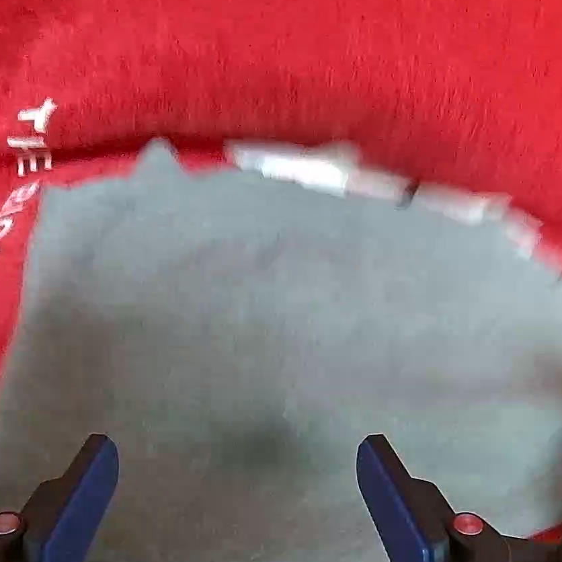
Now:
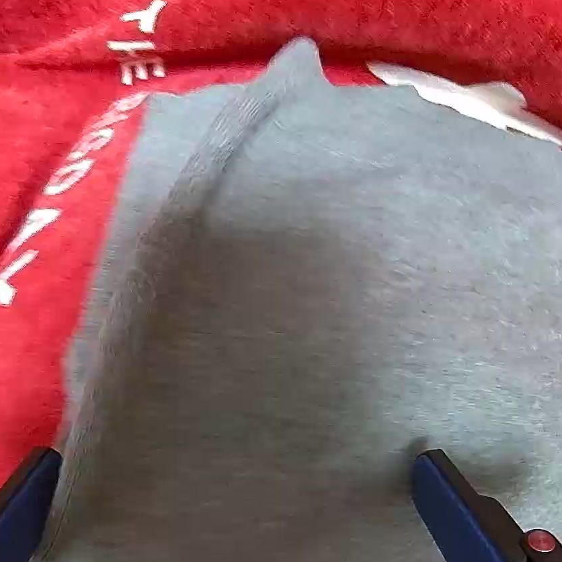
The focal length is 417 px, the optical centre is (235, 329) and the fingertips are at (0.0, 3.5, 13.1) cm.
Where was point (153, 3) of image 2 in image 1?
[45, 103]
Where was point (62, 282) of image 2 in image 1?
out of view
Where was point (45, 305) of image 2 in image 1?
out of view
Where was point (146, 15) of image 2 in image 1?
[38, 114]
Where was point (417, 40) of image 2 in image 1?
[261, 125]
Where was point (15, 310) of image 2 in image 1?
out of view
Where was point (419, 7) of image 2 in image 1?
[263, 98]
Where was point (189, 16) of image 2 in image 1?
[74, 117]
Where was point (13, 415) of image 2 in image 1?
out of view
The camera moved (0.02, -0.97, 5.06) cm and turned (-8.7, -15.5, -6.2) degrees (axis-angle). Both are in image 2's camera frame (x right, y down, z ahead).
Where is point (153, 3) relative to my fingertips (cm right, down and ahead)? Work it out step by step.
Same point in image 1: (45, 103)
Lens distortion: too large to triangulate
Estimated depth ~ 20.3 cm
Right of the camera ~ -5.2 cm
Down from the camera ~ -21.0 cm
From the fingertips = (right, down, depth) - fingertips = (-5.2, -21.0, 20.3) - (0.0, 3.5, 13.1) = (-5.2, -24.5, 7.2) cm
Would the fingertips close on that exact spot? no
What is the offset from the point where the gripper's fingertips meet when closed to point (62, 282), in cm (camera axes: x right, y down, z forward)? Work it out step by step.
Same point in image 1: out of view, so can't triangulate
Estimated depth ~ 16.8 cm
Right of the camera ~ -7.4 cm
Down from the camera ~ -2.0 cm
From the fingertips = (right, down, depth) - fingertips = (-7.4, -2.0, 16.8) - (0.0, 3.5, 13.1) = (-7.4, -5.5, 3.7) cm
Would the fingertips close on that exact spot? no
